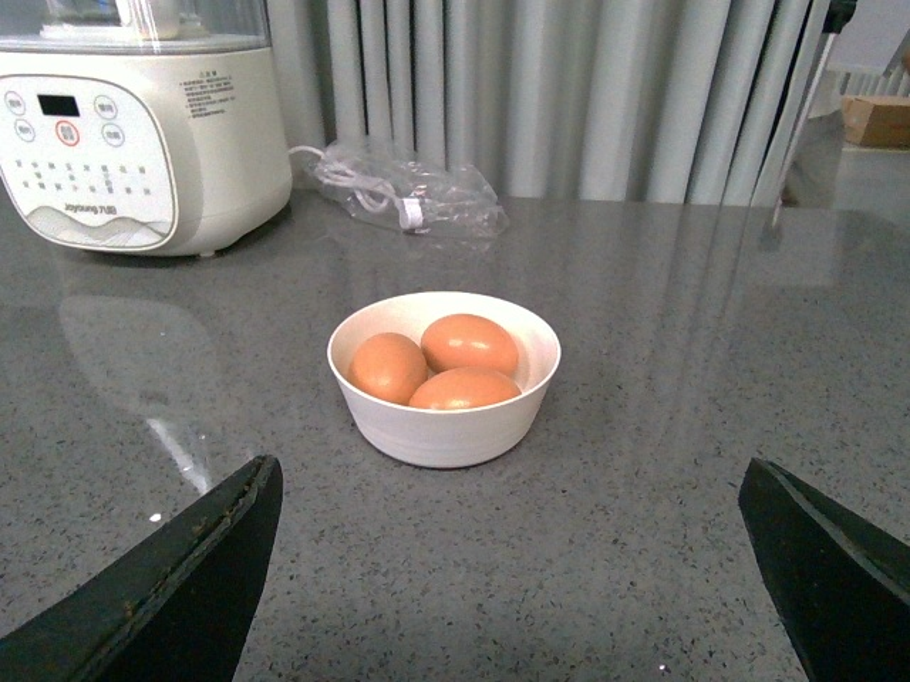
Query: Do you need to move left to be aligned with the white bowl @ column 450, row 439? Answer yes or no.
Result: yes
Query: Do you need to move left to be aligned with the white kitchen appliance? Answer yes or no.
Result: yes
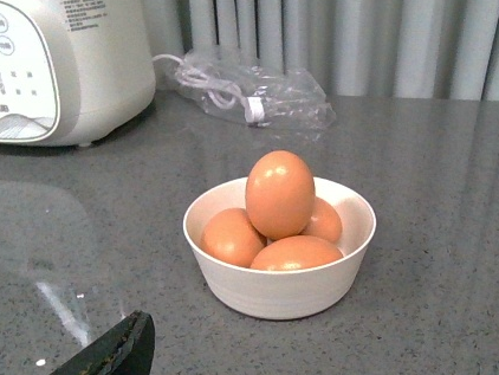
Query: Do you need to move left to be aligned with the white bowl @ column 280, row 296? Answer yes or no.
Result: yes
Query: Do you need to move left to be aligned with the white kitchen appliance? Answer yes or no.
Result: yes
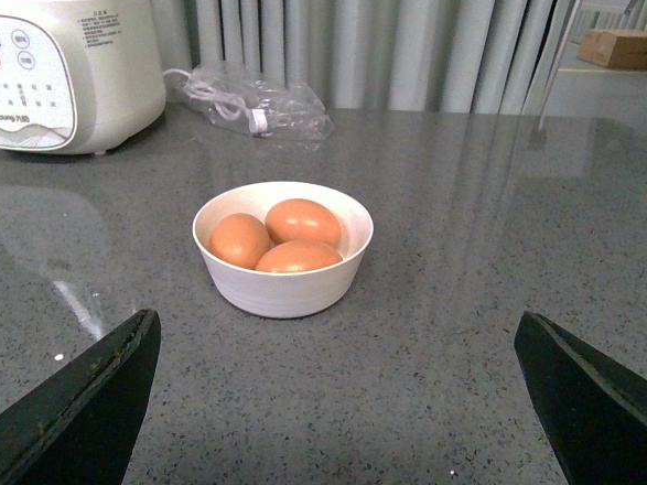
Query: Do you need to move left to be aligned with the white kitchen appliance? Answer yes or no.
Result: yes
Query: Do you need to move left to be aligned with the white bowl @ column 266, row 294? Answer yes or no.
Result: yes
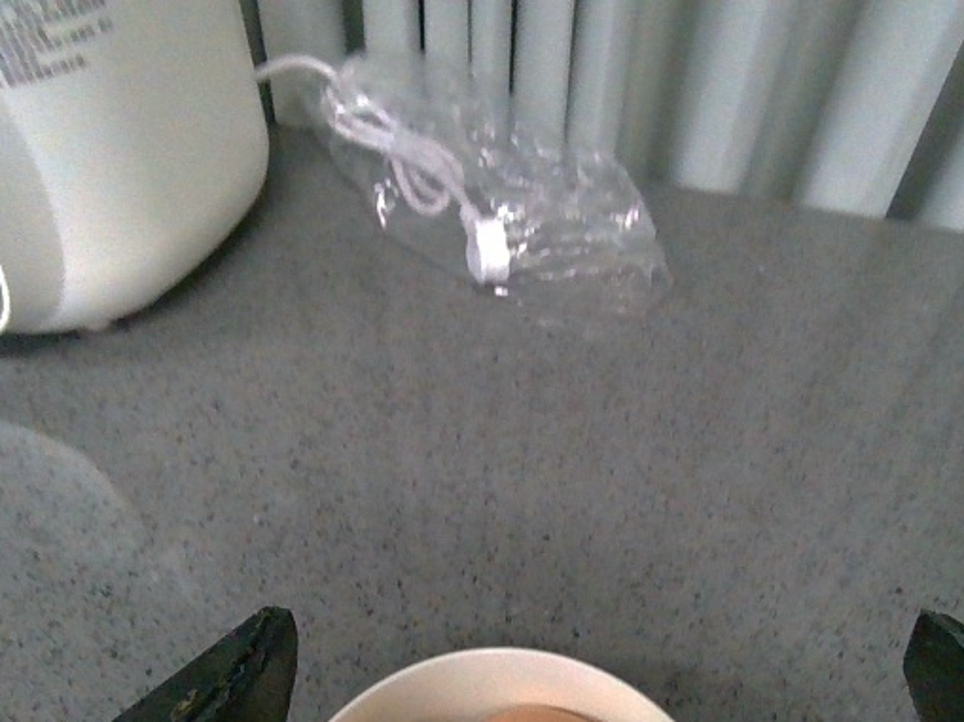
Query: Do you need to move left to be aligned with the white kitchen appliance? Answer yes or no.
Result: yes
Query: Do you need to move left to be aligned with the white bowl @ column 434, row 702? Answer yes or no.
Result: yes
